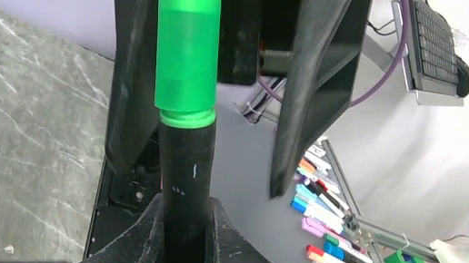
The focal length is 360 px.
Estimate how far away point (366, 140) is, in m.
1.06
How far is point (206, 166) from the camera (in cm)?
10.3
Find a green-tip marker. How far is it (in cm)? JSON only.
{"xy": [190, 9], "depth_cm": 8.4}
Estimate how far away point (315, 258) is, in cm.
59.1
